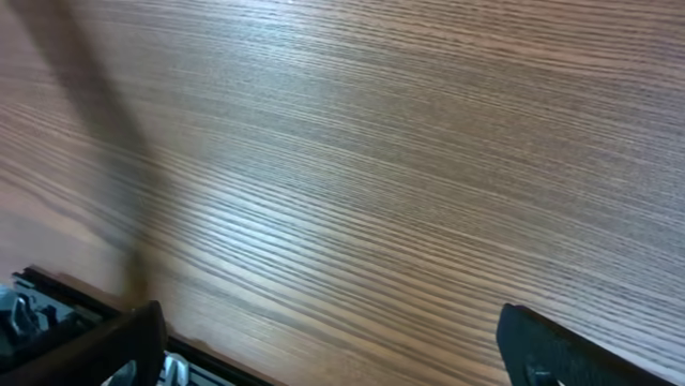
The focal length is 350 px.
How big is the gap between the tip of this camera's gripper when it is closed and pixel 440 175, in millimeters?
176

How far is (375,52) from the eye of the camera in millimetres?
241

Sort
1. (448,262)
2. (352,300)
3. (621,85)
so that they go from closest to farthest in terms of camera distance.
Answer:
(621,85), (448,262), (352,300)

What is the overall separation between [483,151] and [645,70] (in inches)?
3.74

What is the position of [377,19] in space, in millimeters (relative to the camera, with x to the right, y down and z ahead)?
(26, -117, 235)

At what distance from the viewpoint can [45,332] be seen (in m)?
0.407

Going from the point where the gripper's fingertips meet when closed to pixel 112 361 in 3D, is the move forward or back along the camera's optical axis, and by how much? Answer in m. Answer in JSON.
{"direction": "back", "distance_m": 0.023}

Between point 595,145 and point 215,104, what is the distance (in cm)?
28.1

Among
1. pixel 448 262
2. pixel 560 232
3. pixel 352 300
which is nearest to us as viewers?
pixel 560 232

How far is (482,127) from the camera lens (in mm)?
231

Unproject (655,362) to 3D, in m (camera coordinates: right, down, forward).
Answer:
(0.214, 0.116, 0.234)

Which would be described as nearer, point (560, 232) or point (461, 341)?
point (560, 232)

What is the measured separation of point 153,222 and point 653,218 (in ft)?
1.375

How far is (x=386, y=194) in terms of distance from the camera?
10.50 inches

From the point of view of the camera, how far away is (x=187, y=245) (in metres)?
0.357

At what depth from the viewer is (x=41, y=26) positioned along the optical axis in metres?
0.344

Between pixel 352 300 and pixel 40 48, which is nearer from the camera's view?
pixel 352 300

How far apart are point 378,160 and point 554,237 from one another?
0.433ft

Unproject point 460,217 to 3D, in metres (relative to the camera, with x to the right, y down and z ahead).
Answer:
(0.088, 0.018, 0.252)

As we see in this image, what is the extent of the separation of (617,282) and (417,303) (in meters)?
0.136

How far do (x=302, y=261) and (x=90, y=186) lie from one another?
0.871 feet

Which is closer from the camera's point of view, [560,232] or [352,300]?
[560,232]

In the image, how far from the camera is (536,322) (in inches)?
3.11

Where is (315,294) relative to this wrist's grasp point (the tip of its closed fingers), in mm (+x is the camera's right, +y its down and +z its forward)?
(-22, 58, 222)

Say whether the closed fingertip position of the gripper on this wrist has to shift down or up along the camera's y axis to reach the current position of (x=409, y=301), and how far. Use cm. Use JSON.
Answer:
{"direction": "down", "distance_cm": 5.5}

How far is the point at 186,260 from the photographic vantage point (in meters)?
0.364

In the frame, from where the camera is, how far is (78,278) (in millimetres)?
444
